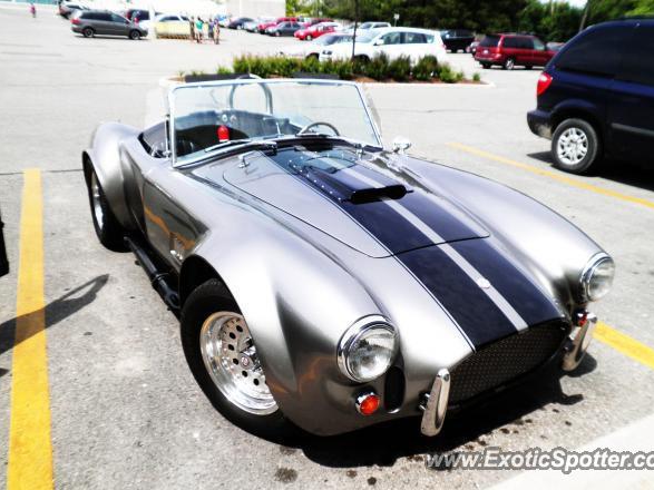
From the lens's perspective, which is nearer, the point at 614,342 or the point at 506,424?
the point at 506,424

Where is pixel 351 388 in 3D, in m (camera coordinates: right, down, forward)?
(0.09, 0.54, 2.00)

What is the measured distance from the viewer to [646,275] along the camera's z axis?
4196 mm

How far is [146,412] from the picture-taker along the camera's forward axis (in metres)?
2.60

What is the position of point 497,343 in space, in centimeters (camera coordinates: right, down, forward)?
(70, 41, 218)

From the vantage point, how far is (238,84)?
11.8ft

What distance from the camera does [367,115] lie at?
399cm

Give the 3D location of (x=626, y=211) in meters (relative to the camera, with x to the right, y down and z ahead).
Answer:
(3.29, -0.37, 5.79)

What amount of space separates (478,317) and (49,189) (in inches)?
205

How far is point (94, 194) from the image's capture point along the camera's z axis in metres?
4.66

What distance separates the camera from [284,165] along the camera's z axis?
125 inches

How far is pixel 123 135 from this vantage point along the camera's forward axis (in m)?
4.25

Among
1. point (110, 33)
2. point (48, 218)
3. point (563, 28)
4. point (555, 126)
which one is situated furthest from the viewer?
point (563, 28)

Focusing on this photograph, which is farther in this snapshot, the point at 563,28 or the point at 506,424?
the point at 563,28

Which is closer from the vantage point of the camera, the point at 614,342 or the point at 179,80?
the point at 614,342

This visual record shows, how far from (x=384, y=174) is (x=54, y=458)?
225 cm

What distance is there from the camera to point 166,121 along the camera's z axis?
11.9 feet

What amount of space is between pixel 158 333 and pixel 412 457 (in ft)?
5.70

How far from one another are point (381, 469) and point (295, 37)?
40498 millimetres

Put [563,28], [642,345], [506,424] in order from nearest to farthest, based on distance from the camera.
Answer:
1. [506,424]
2. [642,345]
3. [563,28]

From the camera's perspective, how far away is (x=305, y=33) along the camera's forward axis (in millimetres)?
37818

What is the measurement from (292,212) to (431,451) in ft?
4.32

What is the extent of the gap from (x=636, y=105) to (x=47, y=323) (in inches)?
261
